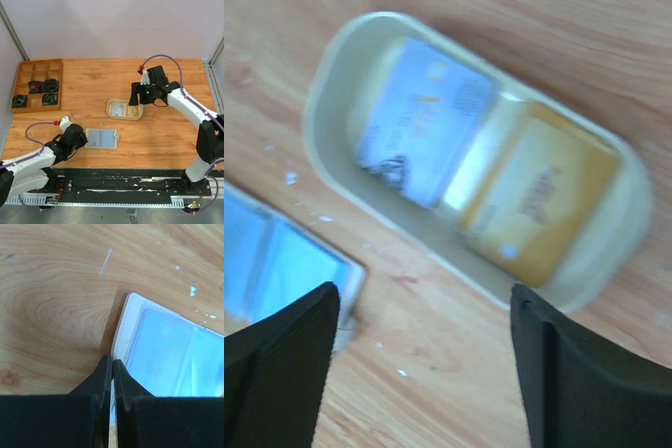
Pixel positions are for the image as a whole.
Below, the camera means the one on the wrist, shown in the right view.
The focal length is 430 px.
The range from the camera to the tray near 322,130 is 10.4 in.
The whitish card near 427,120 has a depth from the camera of 10.2 in.
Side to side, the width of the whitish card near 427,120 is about 2.6 in.
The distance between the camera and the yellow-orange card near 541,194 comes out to 9.5 in.
